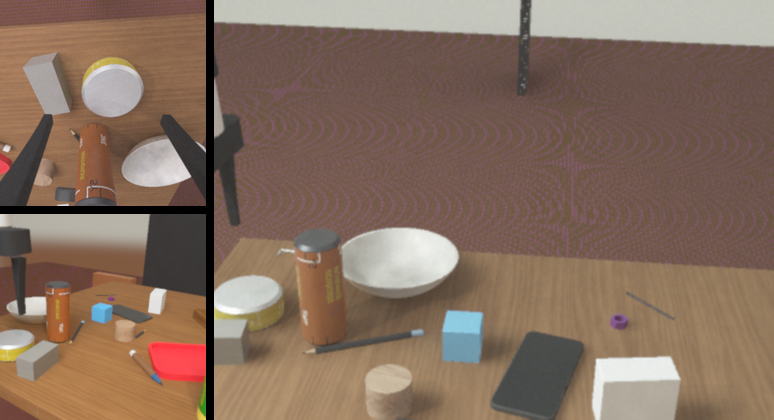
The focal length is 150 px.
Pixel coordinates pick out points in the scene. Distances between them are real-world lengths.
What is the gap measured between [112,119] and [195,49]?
163 millimetres

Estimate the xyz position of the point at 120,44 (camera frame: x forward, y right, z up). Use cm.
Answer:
(20.3, 2.3, 7.8)

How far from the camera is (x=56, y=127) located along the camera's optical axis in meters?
0.28

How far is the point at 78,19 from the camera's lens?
2.777 feet

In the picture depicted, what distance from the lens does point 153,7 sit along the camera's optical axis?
84.5cm

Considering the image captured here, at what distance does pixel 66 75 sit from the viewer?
0.730ft

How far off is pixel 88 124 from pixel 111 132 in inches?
2.07

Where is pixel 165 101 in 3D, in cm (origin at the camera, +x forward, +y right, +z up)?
(26.3, 10.4, 0.3)

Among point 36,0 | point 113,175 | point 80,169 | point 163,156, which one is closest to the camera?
point 80,169

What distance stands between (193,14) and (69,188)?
0.46 m

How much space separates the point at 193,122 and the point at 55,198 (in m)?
0.42

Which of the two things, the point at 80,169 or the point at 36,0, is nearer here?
the point at 80,169

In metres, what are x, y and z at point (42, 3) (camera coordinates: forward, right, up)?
(0.788, -0.328, 0.532)

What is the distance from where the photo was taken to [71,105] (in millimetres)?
255

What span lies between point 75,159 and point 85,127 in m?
0.12

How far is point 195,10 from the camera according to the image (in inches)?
34.42

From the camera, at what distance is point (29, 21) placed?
828 mm

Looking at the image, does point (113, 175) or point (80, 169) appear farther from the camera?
point (113, 175)

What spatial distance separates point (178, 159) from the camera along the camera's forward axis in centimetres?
34.5

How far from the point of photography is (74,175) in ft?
1.26

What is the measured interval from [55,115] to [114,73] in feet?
0.45

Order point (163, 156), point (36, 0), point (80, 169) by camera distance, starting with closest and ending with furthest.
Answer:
point (80, 169) → point (163, 156) → point (36, 0)
